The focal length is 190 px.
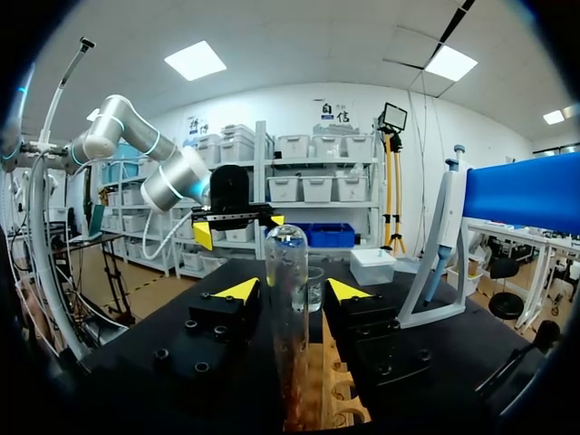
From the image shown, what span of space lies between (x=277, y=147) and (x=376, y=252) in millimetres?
1995

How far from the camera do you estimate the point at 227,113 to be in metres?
2.41

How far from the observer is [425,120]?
2.04m

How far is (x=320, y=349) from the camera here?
8.61 inches

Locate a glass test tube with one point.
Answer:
(288, 317)

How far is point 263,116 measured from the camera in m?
2.34

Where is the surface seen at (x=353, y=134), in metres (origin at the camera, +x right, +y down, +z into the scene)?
(0.756, -0.971, 2.193)

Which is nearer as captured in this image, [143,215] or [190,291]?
[190,291]

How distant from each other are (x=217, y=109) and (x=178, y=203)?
153.2cm

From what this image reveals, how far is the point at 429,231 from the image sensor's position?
210.9cm

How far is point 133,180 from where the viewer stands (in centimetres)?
217.5

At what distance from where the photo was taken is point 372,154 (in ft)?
5.52

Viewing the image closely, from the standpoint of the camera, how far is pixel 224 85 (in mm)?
2189

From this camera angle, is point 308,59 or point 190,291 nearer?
point 190,291

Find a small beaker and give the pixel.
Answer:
(314, 287)

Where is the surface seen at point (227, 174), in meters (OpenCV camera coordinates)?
(-0.110, -0.061, 0.298)

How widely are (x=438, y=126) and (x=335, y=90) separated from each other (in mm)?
1627

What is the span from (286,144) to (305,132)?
64.7 centimetres

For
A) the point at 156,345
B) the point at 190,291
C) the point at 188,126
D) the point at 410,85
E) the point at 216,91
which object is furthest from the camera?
the point at 188,126
